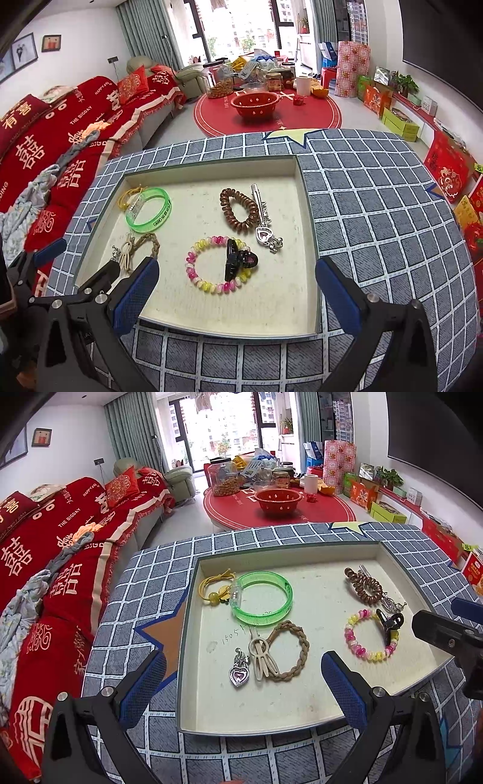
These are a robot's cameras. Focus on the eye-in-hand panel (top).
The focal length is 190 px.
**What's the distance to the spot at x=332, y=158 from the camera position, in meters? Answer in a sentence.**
From the lens, the spot at x=332, y=158 is about 0.269 meters away.

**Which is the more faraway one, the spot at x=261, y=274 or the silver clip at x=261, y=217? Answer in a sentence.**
Of the spot at x=261, y=274 and the silver clip at x=261, y=217, the more remote from the camera is the silver clip at x=261, y=217.

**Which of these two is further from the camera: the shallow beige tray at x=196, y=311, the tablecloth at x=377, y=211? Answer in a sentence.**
From the camera's viewpoint, the farther of the shallow beige tray at x=196, y=311 and the tablecloth at x=377, y=211 is the tablecloth.

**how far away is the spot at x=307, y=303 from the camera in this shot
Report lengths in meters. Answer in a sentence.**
From the lens, the spot at x=307, y=303 is about 0.147 meters away.

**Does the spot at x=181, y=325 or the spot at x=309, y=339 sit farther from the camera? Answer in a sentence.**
Checking the spot at x=181, y=325 against the spot at x=309, y=339, the farther from the camera turns out to be the spot at x=181, y=325.

